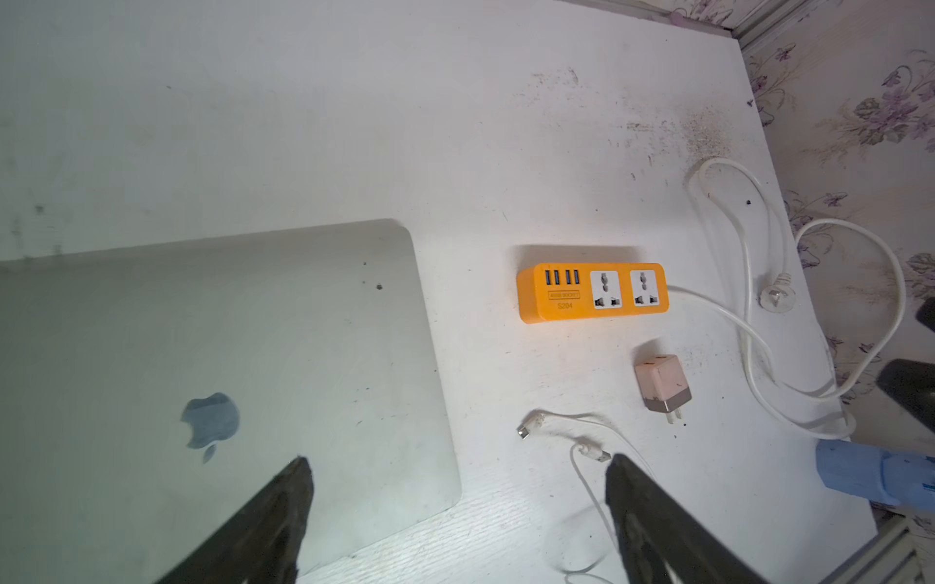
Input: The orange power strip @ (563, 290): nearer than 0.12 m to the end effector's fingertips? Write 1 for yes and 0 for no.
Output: 0
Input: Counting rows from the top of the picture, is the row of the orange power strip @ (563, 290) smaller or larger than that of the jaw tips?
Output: smaller
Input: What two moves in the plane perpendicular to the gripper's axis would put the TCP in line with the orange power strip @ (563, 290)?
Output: 0.090 m to the right, then 0.047 m down
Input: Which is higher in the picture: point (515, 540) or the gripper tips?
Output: the gripper tips
